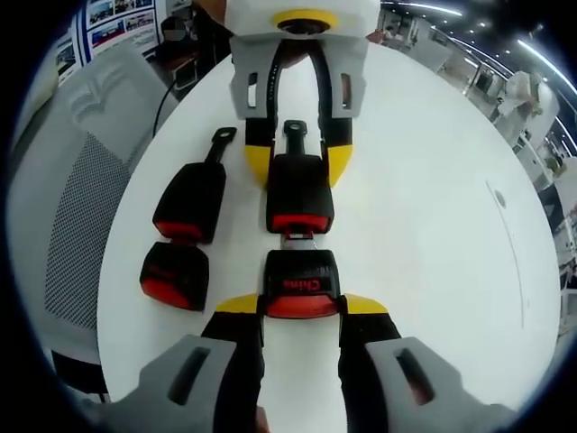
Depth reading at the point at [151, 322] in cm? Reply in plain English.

The z-distance from the camera to the point at [151, 322] is 10.8 cm.

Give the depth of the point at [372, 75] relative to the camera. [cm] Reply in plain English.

The point at [372, 75] has a depth from the camera of 40.5 cm.

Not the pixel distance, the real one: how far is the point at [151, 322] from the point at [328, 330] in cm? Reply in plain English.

The estimated distance from the point at [328, 330] to the point at [151, 322] is 14.4 cm.

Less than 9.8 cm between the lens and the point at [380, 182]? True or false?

false

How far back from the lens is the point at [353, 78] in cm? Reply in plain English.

The point at [353, 78] sits 10.8 cm from the camera.

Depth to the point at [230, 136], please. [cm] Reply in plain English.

The point at [230, 136] is at a depth of 21.1 cm.

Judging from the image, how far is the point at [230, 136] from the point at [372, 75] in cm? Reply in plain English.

The estimated distance from the point at [372, 75] to the point at [230, 136] is 47.1 cm.

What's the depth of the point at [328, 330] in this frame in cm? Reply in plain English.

From the viewpoint of this photo, the point at [328, 330] is 12.0 cm away.

